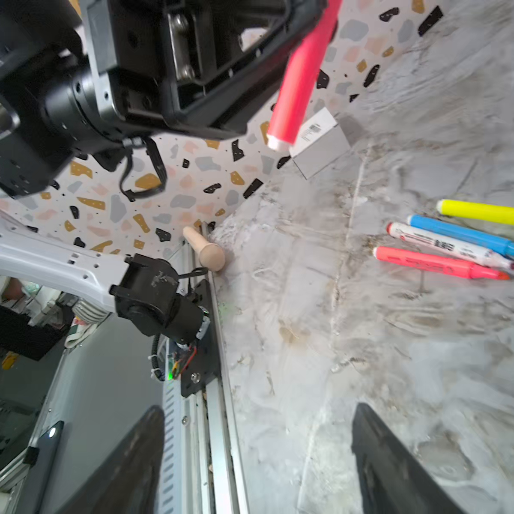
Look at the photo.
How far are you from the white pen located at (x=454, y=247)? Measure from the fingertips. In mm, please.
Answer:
266 millimeters.
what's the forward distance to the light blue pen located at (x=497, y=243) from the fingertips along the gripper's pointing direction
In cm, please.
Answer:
17.1 centimeters.
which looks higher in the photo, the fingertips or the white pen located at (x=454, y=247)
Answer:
The white pen located at (x=454, y=247).
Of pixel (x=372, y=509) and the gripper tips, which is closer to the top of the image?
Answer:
The gripper tips.
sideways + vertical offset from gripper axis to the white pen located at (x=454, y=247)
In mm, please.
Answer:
185 millimeters right / 29 millimeters down.
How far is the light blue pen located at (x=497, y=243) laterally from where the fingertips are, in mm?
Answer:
209 millimeters right.
